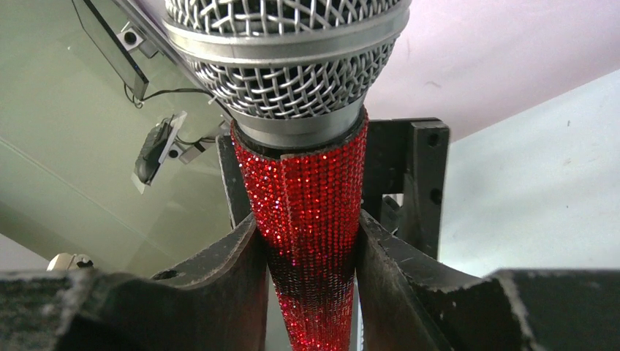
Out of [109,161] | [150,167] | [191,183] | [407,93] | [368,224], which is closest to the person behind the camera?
[368,224]

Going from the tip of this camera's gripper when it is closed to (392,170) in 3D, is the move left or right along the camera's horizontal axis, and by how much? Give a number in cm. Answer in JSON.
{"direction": "right", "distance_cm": 5.2}

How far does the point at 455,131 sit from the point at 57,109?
47.42 inches

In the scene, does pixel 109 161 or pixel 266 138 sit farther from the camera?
pixel 109 161

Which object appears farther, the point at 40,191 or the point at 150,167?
the point at 40,191

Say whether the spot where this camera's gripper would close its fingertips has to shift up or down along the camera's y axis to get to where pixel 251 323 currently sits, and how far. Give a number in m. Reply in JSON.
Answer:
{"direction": "down", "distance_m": 0.026}

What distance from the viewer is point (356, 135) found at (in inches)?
3.27

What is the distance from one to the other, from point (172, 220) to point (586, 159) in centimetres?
140.9

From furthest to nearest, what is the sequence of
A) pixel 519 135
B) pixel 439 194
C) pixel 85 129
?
1. pixel 85 129
2. pixel 519 135
3. pixel 439 194

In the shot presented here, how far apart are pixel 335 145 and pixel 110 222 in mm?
1503

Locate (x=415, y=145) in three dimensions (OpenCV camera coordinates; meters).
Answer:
(0.061, -0.018, 0.184)

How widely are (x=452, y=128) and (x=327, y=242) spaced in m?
0.721

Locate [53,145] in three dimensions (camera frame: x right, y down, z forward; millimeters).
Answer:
(-903, -111, 1086)

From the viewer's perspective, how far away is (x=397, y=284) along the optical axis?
0.068 meters

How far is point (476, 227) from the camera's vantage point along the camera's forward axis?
509 mm

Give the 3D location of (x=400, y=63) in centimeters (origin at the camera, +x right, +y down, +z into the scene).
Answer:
(18.4, -23.7, 65.7)

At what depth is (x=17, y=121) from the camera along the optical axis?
1023 mm

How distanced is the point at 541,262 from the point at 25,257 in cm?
168.2

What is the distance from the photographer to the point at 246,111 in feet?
0.237

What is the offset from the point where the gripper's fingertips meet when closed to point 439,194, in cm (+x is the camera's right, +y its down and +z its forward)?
(7.6, -0.7, 3.6)

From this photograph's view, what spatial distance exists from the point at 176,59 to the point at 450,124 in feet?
2.079

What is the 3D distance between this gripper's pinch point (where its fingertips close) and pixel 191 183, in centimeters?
124.6

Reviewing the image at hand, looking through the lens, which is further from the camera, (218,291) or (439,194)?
(439,194)

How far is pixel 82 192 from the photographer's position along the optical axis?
121.7cm

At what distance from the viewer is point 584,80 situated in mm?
621

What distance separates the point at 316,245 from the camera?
104 mm

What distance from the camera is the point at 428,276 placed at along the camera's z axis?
0.228ft
